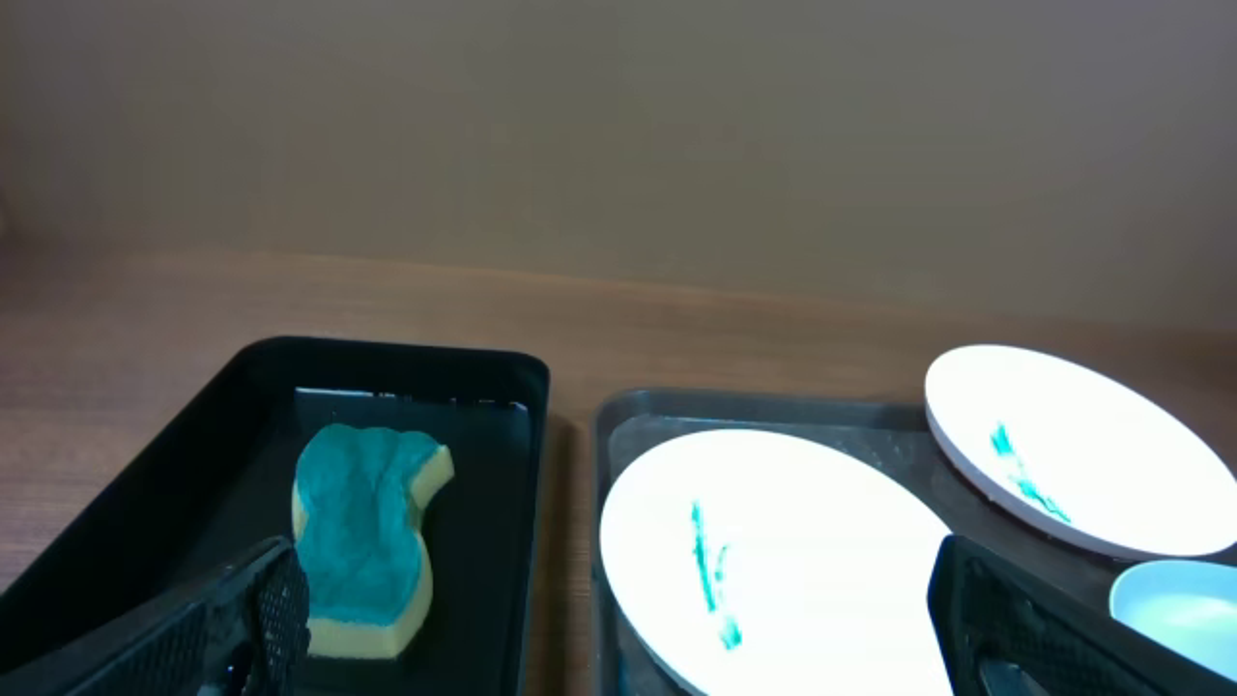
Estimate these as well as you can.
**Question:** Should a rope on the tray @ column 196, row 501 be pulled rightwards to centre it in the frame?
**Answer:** Yes

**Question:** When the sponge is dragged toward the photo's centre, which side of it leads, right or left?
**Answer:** Right

